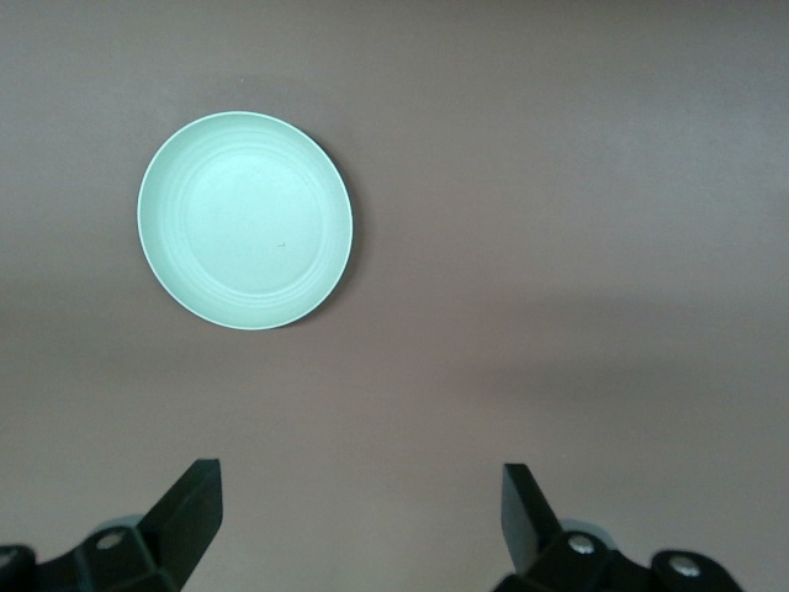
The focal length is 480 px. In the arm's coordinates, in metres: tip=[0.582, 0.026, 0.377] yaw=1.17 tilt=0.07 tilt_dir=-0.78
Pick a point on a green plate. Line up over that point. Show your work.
Green plate: at (244, 221)
Going straight down, the gripper lands at: (393, 290)
Gap right in the image ≈ -0.161 m
Gap up in the image ≈ 0.077 m
Image right, in the arm's axes = (cos(yaw), sin(yaw)) = (cos(1.17), sin(1.17)) = (0.390, 0.921)
Image up, in the arm's axes = (-sin(yaw), cos(yaw)) = (-0.921, 0.390)
Move = gap right × image right + gap up × image up = -0.161 × (0.390, 0.921) + 0.077 × (-0.921, 0.390) = (-0.134, -0.118) m
New position = tip + move = (0.582, 0.026) + (-0.134, -0.118) = (0.448, -0.092) m
Length of the move = √((-0.134)² + (-0.118)²) = 0.179 m
Lined up already (within 0.02 m)? 0.179 ≥ 0.02, so no
